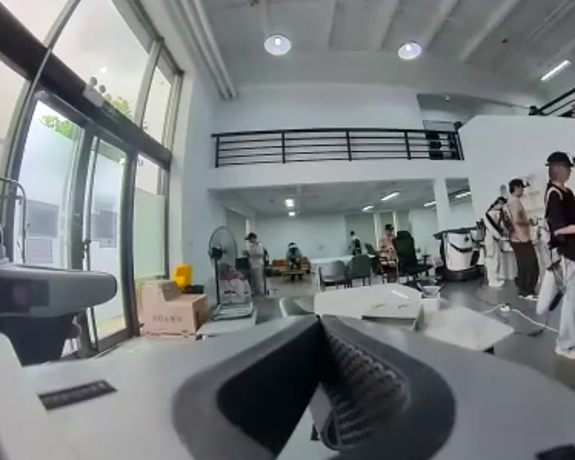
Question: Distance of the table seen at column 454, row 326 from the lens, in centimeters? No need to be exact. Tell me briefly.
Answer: It's about 70 centimeters away.

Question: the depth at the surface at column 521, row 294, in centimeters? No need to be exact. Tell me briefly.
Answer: It's about 217 centimeters away.

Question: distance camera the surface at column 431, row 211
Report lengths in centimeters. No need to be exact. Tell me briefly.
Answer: Its depth is about 725 centimeters.

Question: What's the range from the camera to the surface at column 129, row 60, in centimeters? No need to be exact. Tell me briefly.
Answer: That's 264 centimeters.

